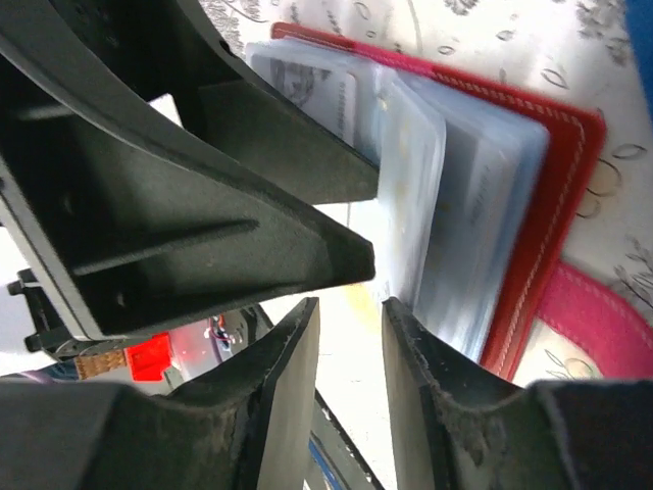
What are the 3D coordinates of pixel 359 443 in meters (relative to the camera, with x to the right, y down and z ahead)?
(0.021, 0.126, 0.276)

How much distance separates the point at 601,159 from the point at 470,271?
1.93 inches

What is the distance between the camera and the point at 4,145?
10.2cm

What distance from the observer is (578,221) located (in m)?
0.114

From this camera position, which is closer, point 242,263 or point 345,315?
point 242,263

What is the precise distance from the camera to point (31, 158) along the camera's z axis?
4.23 inches

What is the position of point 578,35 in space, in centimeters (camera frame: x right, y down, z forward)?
(6.0, -5.0, 10.1)

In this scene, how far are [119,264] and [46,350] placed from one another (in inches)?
10.50

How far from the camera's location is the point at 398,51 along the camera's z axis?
152mm

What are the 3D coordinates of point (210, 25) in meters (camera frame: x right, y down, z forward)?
(-0.044, -0.083, 0.170)

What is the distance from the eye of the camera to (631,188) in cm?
10.0

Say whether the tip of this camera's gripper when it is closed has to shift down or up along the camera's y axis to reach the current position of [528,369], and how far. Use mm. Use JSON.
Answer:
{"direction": "down", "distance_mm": 22}

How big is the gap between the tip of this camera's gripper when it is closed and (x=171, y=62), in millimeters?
109

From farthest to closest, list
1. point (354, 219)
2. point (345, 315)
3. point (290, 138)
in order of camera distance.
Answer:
1. point (345, 315)
2. point (354, 219)
3. point (290, 138)

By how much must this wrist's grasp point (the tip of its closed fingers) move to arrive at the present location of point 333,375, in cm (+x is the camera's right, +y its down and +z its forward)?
(-0.4, 6.3, 13.0)

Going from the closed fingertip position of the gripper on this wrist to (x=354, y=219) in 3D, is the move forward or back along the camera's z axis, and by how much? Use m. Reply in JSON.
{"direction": "forward", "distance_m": 0.047}

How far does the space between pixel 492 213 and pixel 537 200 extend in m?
0.013

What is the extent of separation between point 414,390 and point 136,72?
0.145 m

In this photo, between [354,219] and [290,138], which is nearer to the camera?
[290,138]

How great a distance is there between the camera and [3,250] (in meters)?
0.629

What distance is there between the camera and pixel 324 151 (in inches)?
6.74

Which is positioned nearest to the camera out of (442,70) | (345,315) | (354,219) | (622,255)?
(622,255)

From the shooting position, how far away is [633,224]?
0.102 m

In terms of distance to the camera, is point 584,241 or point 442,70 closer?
point 584,241

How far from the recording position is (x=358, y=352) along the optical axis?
241mm

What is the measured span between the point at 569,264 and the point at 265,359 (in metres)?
0.088

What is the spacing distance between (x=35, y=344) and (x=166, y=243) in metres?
0.290
